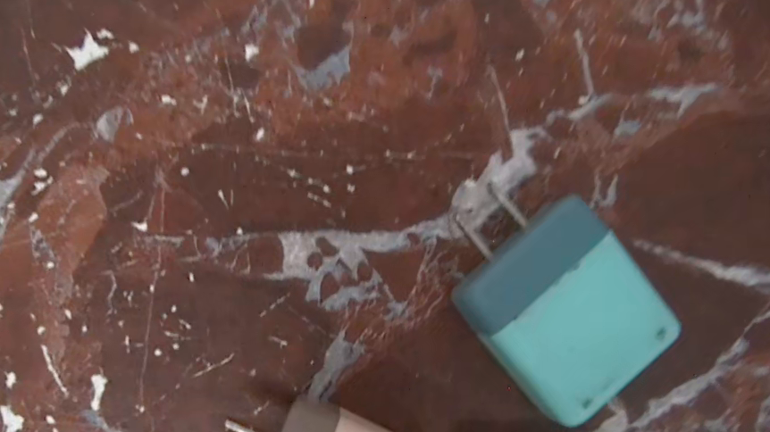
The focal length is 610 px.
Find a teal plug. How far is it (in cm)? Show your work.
Position in the image: (560, 303)
Opposite edges: (488, 348), (618, 240)
Apparent size = sqrt((618 - 488)^2 + (348 - 240)^2) = 169 px
Real size ≈ 4.3 cm
Depth = focal length * real size / apparent size = 610 * 4.3 / 169 = 15.5 cm
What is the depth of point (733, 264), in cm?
18.5
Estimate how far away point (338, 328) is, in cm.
18.7
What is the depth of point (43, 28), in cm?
19.3
